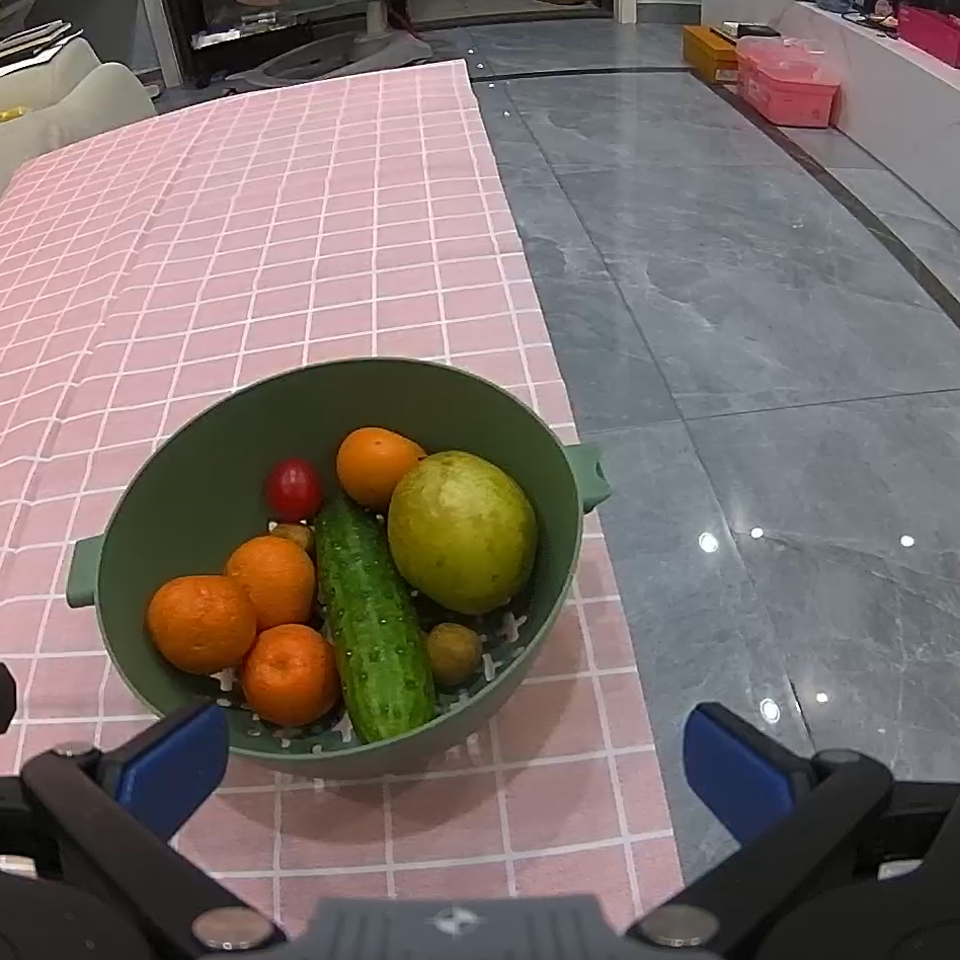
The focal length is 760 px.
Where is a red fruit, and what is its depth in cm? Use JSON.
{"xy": [292, 484], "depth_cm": 35.7}
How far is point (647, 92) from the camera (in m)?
1.84
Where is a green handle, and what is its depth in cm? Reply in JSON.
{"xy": [83, 562], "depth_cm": 28.7}
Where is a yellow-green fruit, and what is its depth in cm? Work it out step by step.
Pixel: (460, 521)
Edge pixels: (396, 487), (529, 576)
Apparent size = sqrt((529 - 396)^2 + (576 - 487)^2) = 160 px
Real size ≈ 6.6 cm
Depth = focal length * real size / apparent size = 760 * 6.6 / 160 = 31.4 cm
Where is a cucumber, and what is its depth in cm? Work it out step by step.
Pixel: (376, 635)
Edge pixels: (327, 623), (411, 603)
Apparent size = sqrt((411 - 327)^2 + (623 - 603)^2) = 86 px
Real size ≈ 3.5 cm
Depth = focal length * real size / apparent size = 760 * 3.5 / 86 = 30.9 cm
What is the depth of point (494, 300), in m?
0.51
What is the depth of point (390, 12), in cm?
197.6
